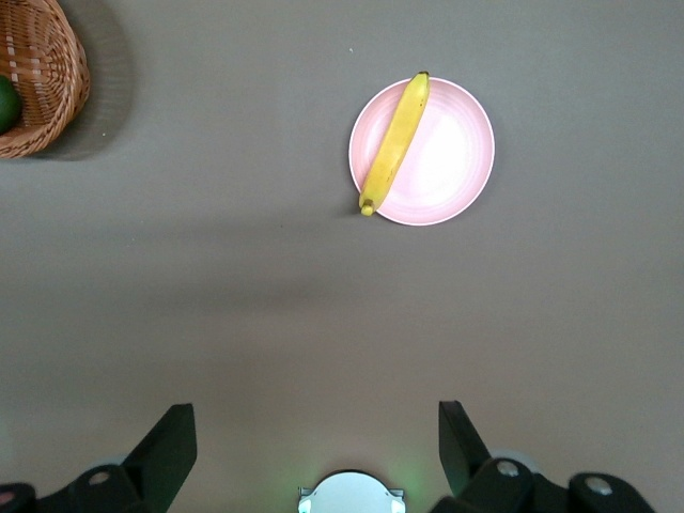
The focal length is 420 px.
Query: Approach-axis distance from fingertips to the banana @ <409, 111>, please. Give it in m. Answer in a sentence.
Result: The banana @ <409, 111> lies ahead of the gripper tips, along the gripper axis, by 0.38 m.
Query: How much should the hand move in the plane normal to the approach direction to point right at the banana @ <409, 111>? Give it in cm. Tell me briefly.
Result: Go 10 cm to the right and 20 cm up.
